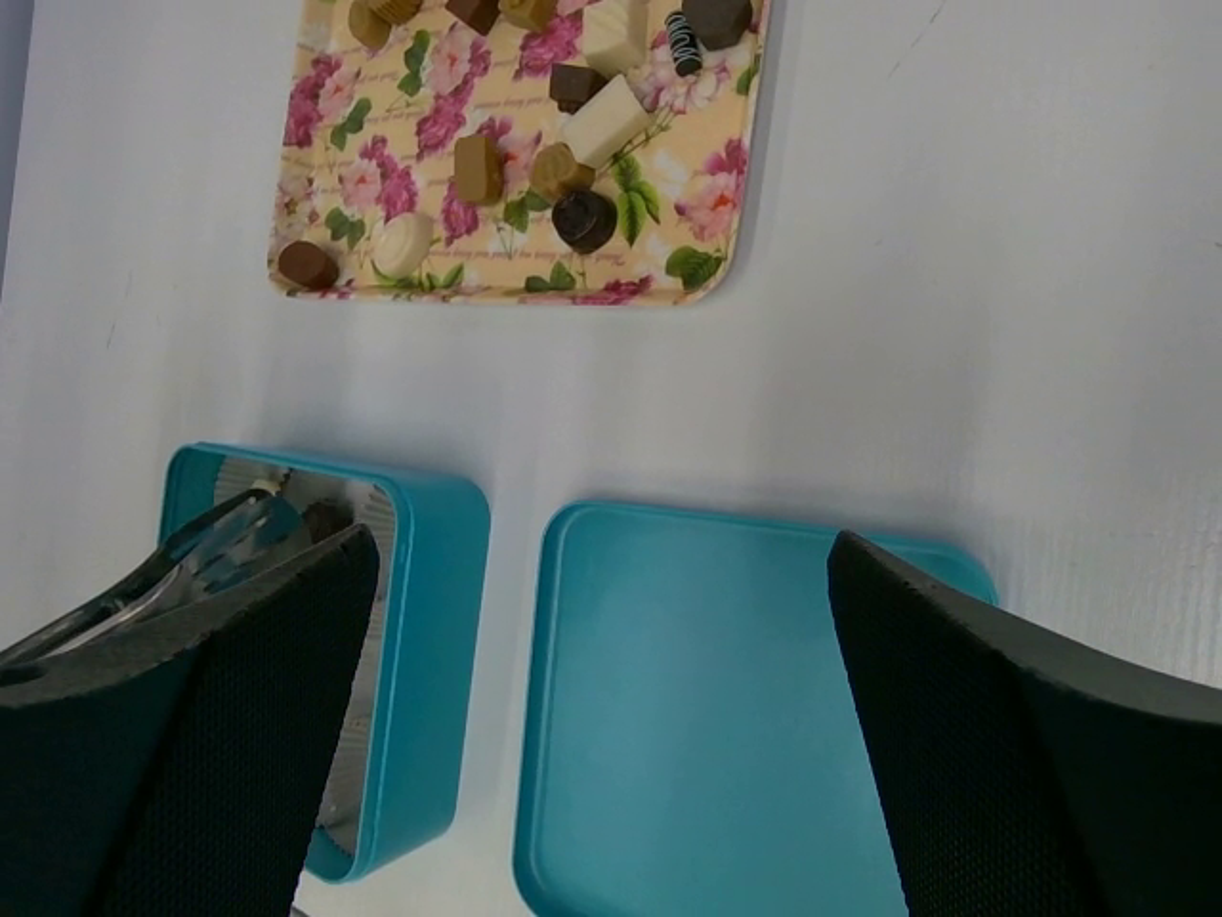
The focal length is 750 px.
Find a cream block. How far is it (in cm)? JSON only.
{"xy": [613, 115], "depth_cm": 31.8}
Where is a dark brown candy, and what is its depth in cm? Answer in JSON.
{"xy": [583, 218], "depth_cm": 32.5}
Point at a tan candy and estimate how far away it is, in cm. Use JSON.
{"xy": [558, 172], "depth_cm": 33.1}
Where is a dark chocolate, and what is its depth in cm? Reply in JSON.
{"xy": [722, 33], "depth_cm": 30.1}
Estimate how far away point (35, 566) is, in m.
0.60
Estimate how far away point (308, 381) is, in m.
0.44
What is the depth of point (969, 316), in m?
0.26
